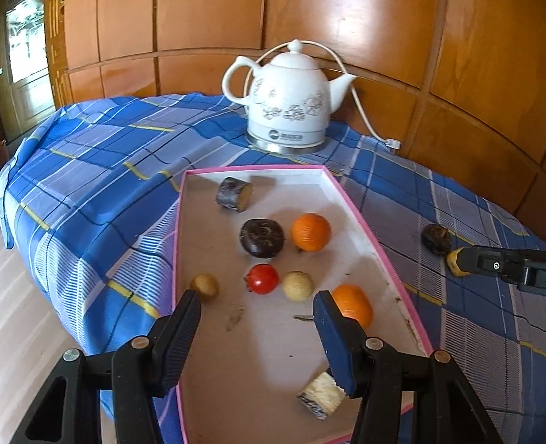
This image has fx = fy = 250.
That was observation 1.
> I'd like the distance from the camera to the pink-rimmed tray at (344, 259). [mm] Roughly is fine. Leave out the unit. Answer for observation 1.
244
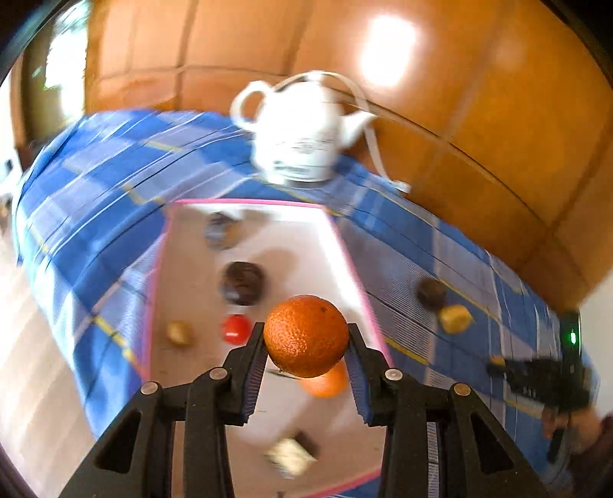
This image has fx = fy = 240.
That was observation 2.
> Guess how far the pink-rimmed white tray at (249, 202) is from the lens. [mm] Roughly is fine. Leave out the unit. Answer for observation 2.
273
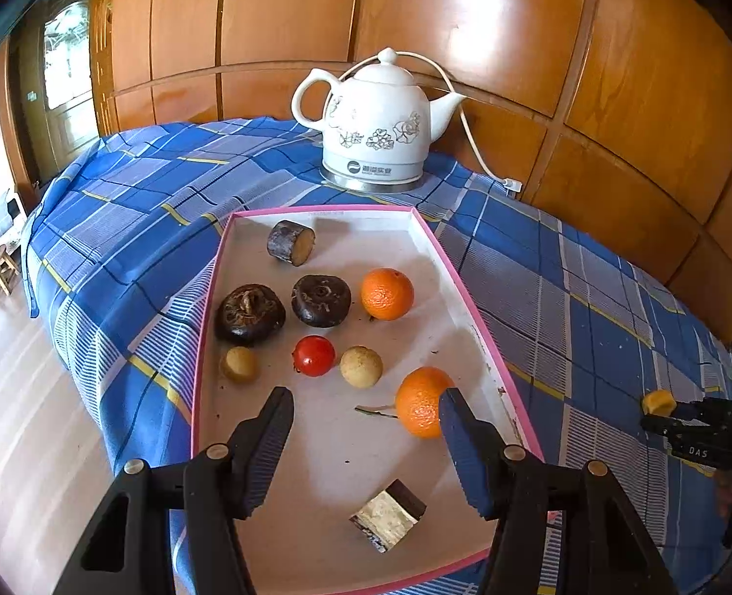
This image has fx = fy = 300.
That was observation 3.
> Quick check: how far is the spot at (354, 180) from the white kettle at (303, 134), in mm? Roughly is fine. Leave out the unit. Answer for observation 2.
184
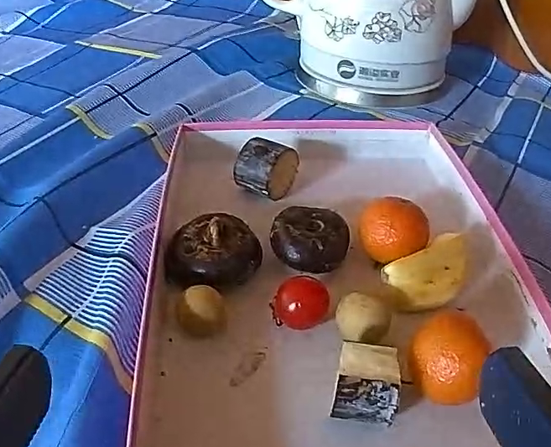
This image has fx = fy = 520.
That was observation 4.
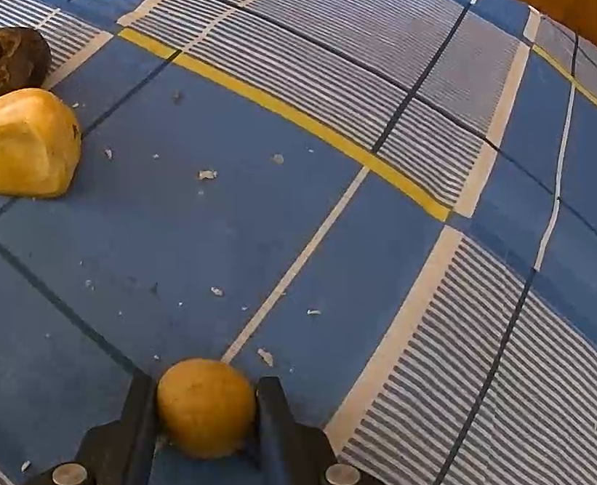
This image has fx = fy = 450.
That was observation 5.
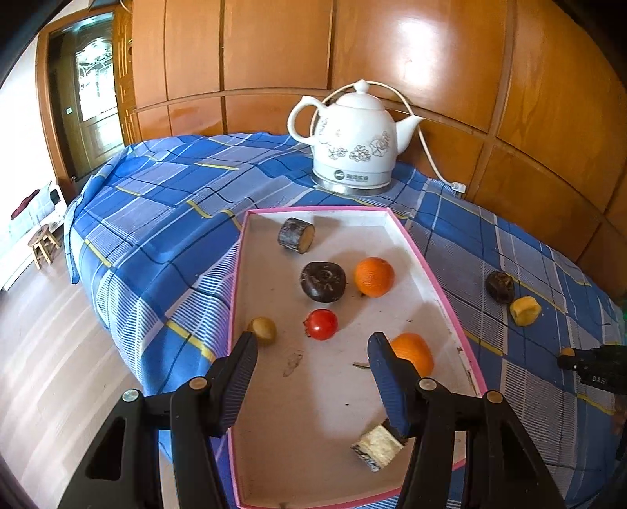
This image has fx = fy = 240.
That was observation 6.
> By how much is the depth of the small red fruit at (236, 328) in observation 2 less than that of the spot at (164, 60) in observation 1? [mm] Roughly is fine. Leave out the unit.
418
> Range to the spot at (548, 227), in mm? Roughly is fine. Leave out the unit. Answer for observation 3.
403
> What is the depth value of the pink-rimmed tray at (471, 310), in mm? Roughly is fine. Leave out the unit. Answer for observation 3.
211
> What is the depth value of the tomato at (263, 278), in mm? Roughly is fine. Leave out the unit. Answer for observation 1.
193
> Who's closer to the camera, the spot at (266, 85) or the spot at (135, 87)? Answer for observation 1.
spot at (266, 85)
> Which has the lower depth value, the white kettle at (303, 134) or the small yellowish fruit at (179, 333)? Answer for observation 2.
small yellowish fruit
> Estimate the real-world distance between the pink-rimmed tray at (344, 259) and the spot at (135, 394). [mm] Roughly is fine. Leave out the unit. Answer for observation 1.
227
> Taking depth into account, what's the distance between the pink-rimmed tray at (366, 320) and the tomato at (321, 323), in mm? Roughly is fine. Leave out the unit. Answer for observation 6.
52
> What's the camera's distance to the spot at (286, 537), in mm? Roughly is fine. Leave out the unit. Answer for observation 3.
117
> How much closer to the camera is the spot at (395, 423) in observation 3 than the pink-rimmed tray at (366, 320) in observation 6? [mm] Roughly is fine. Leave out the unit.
43
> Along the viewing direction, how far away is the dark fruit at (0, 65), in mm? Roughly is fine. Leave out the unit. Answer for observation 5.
136
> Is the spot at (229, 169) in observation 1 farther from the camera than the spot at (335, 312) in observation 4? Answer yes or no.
yes
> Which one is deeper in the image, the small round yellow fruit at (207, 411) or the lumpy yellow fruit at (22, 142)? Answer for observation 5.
lumpy yellow fruit
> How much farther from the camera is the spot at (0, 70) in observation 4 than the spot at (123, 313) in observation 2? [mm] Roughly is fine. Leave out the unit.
367
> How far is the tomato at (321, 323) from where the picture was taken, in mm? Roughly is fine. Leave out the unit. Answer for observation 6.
185
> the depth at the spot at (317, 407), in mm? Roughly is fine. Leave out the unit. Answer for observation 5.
123
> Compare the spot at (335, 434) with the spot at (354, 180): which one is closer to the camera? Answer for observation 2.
spot at (335, 434)
